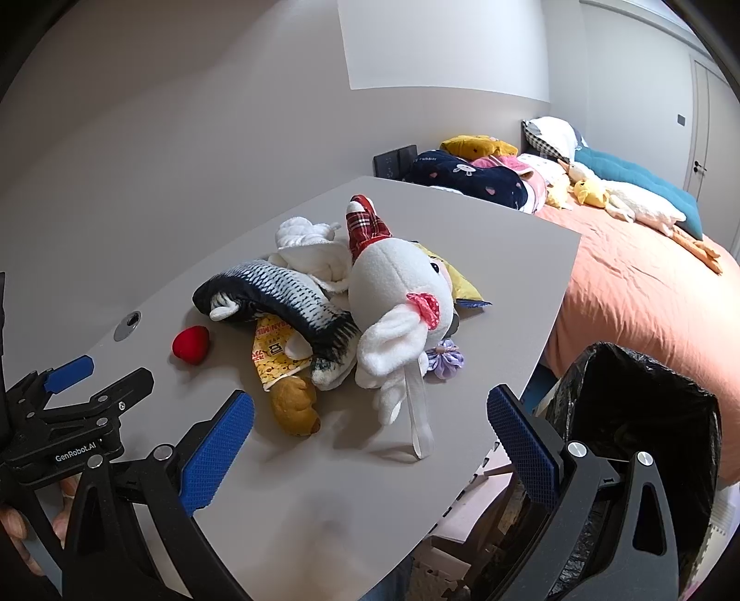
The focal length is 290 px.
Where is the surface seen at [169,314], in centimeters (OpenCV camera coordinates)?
(-29.0, 0.4, 33.6)

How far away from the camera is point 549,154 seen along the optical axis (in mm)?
1331

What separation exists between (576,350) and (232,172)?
101.0cm

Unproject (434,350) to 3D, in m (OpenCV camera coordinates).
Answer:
(0.052, 0.032, 0.226)

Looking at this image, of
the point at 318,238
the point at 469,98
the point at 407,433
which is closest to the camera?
the point at 407,433

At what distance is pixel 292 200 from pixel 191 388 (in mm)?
419

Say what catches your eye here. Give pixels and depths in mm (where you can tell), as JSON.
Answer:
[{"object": "crumpled yellow printed paper cup", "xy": [273, 355], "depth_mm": 232}, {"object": "grey table", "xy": [324, 486], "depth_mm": 170}, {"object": "dark fish plush", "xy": [281, 295], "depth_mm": 222}, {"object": "white rabbit plush", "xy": [397, 286], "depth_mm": 168}, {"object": "black bag", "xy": [638, 415]}, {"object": "bed", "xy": [648, 286]}]

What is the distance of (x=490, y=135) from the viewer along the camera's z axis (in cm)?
103.4

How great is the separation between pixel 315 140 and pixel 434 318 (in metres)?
0.510

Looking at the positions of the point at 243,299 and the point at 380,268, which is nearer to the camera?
the point at 380,268

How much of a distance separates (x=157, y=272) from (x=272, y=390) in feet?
1.182

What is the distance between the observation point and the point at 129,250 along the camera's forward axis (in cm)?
32.2

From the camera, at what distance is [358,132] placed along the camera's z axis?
560 mm

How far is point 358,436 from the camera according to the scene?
19.8cm

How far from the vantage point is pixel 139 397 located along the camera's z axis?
0.127 meters

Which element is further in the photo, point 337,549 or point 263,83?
point 263,83

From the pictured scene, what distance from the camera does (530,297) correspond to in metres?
0.278

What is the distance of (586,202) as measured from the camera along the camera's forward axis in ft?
3.437
